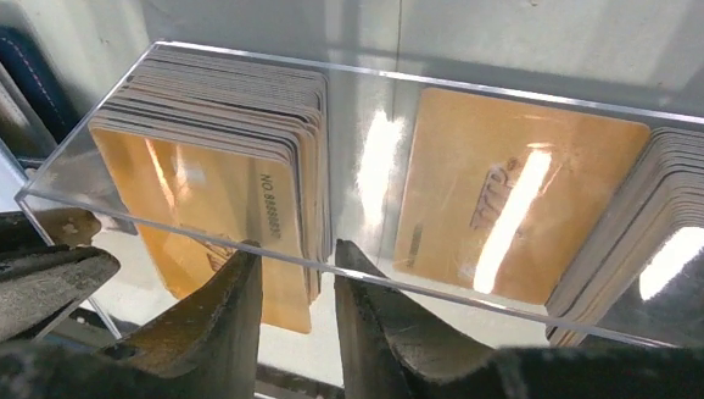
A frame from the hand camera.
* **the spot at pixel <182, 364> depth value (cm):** 6.5
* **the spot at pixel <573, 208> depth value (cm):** 15.2
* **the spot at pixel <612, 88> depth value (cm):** 12.8
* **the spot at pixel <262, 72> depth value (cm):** 13.9
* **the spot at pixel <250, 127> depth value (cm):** 12.4
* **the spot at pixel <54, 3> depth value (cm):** 14.7
